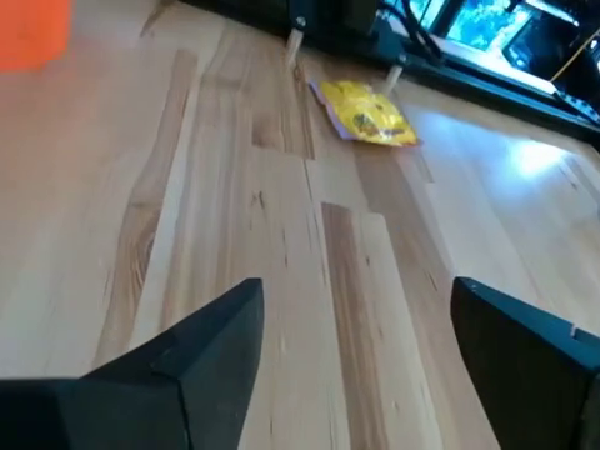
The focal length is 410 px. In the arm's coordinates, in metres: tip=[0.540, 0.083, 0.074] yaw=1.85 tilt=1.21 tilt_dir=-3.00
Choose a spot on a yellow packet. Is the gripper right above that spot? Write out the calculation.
Yellow packet: pixel (365, 116)
Going straight down, the gripper lands at: (283, 409)
Offset right in the image: about 0.043 m
Offset up in the image: about 0.228 m
Image right, in the arm's axes = (cos(yaw), sin(yaw)) = (cos(1.85), sin(1.85)) = (-0.276, 0.961)
Image up, in the arm's axes = (-sin(yaw), cos(yaw)) = (-0.961, -0.276)
Move = offset right * image right + offset up * image up = 0.043 * (-0.276, 0.961) + 0.228 * (-0.961, -0.276) = (-0.231, -0.022) m
Target = tip + move = (0.540, 0.083) + (-0.231, -0.022) = (0.309, 0.061) m
Length of the move = sqrt((-0.231)^2 + (-0.022)^2) = 0.232 m
Lined up (within 0.02 m)? 0.232 >= 0.02, so no
